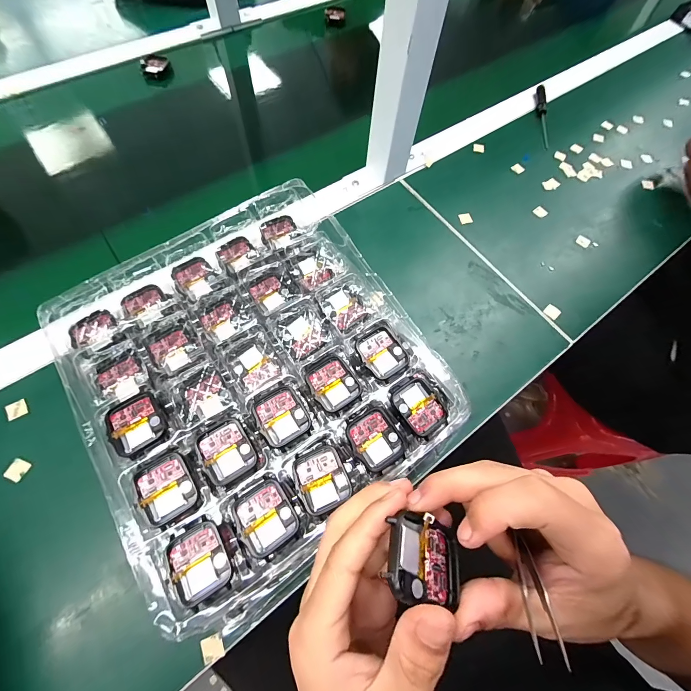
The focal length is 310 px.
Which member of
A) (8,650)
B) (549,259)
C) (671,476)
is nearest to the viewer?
(8,650)

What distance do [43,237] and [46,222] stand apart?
0.142 ft

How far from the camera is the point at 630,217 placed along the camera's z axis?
434 mm

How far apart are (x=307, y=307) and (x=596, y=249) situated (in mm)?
384

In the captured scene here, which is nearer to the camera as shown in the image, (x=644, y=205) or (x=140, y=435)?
(x=140, y=435)

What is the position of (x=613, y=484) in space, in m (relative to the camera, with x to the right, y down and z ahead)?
(0.932, 0.484, 1.087)

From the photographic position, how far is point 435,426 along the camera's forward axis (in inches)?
10.17

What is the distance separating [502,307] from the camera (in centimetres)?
36.0

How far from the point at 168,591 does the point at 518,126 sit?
26.50 inches

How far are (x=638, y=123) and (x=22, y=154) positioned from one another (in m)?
1.35

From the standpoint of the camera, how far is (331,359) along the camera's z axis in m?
0.27

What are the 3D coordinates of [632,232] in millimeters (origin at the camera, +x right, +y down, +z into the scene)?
(391, -155, 426)

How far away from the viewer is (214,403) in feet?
0.84

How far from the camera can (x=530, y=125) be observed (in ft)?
1.59

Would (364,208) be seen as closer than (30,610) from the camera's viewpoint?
No

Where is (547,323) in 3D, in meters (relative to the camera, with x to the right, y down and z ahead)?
(0.231, -0.026, 0.357)

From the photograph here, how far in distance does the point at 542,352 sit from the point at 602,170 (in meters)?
0.33

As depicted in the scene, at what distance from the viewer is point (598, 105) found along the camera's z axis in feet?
1.71

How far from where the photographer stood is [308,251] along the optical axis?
0.31 m

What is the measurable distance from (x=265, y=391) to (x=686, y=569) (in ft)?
5.31

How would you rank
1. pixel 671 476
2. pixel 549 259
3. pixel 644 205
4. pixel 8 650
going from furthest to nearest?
pixel 671 476 → pixel 644 205 → pixel 549 259 → pixel 8 650

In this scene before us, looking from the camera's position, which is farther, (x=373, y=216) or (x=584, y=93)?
(x=584, y=93)

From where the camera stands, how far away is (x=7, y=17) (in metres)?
0.63
